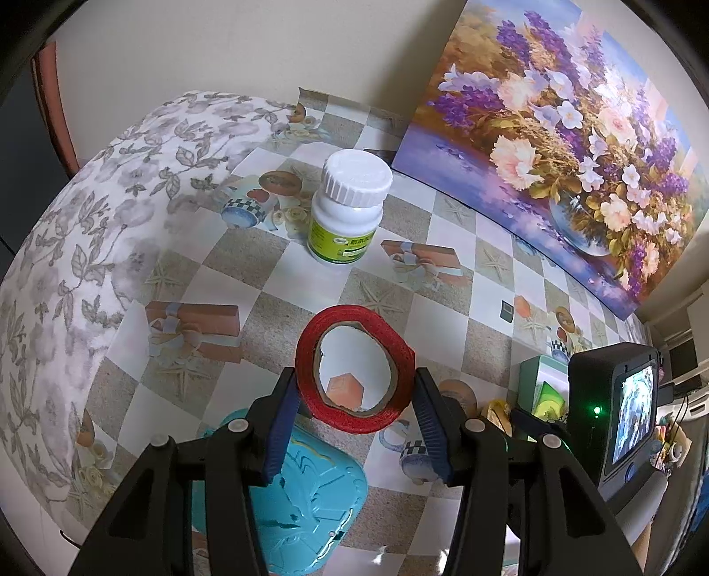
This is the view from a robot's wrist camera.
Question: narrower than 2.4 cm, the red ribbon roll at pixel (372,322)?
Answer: No

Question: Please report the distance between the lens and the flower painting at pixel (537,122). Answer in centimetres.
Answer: Approximately 23.0 cm

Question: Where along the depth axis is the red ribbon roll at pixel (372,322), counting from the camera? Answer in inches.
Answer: Approximately 4.6 in

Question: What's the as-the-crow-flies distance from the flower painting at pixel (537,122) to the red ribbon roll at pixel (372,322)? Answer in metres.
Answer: Approximately 0.351 m

